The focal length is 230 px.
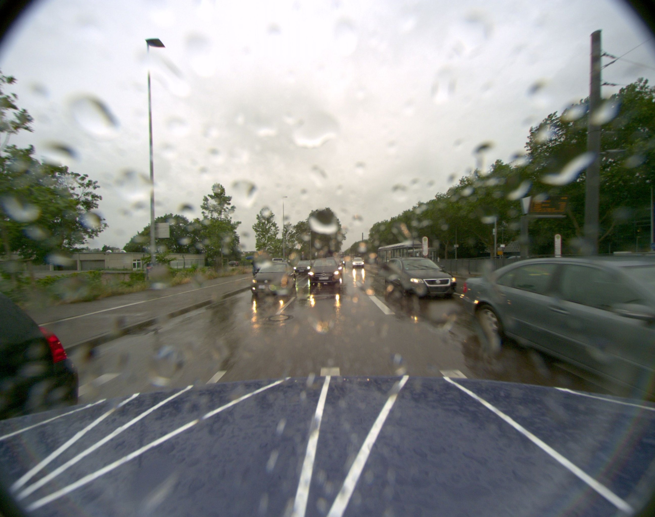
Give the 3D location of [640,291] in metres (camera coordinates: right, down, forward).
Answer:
(3.18, 0.31, 2.34)

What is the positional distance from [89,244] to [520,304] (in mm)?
46661

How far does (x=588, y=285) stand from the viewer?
8.50 ft

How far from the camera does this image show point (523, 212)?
406 inches

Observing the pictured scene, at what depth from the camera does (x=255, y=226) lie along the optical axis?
107 feet

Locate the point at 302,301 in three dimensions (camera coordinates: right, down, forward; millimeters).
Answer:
(-1010, 1568, 8855)

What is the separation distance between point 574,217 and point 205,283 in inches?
1718

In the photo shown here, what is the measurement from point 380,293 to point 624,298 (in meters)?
8.17

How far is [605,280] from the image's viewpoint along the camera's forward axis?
246 centimetres

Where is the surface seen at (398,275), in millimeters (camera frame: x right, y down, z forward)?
(2792, 574, 9253)

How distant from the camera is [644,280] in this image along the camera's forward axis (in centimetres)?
235

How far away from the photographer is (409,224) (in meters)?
75.4

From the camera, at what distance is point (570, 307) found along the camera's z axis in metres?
2.67

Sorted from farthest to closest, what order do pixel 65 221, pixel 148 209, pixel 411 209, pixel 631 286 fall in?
pixel 411 209, pixel 148 209, pixel 65 221, pixel 631 286

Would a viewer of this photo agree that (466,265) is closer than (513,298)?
No

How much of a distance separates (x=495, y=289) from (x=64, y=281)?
86.6 feet

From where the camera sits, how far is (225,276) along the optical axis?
1872cm

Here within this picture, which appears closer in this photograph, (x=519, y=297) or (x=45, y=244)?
(x=519, y=297)

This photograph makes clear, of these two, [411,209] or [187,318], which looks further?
[411,209]

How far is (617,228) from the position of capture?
30193 millimetres

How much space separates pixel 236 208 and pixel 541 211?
20851mm

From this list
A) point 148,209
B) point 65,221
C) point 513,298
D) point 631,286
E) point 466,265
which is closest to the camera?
point 631,286

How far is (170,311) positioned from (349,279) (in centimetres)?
1231
